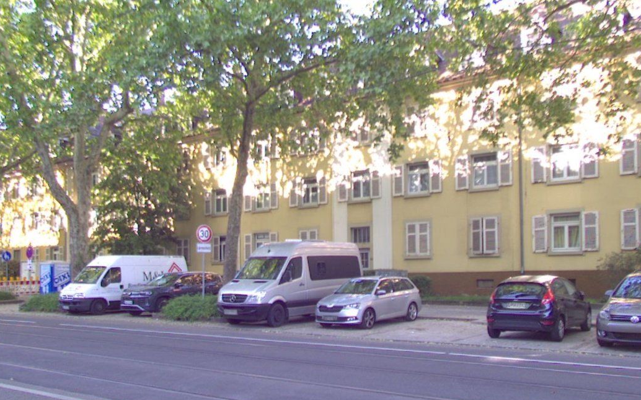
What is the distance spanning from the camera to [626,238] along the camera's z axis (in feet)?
82.1

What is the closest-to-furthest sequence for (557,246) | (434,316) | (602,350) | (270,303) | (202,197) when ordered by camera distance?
1. (602,350)
2. (270,303)
3. (434,316)
4. (557,246)
5. (202,197)

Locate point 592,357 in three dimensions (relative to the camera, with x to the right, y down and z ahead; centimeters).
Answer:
(494, 278, 1124)

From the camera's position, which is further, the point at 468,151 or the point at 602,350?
the point at 468,151

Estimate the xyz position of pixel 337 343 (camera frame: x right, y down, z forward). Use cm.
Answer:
(37, 308, 1342)

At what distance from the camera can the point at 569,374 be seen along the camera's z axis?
864 cm

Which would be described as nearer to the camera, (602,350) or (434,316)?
(602,350)

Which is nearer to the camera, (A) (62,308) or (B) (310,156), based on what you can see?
(A) (62,308)

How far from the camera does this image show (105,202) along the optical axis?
3946 cm

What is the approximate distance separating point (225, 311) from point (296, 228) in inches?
666

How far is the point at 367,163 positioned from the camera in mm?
32439

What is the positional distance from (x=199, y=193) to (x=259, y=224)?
5.61 meters

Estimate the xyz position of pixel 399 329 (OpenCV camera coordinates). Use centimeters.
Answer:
(229, 367, 1784)

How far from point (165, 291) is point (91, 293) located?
3.25 meters

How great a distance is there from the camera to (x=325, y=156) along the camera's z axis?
34.1m

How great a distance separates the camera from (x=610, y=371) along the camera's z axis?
350 inches

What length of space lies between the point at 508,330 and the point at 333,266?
7259 millimetres

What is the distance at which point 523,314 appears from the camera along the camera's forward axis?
14.1 m

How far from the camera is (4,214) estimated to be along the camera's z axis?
53954 millimetres

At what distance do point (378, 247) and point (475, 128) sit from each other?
7279mm

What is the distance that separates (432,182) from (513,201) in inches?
159

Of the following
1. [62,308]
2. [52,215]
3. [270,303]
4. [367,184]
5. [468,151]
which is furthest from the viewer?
[52,215]

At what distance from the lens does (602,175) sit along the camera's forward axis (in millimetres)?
25867
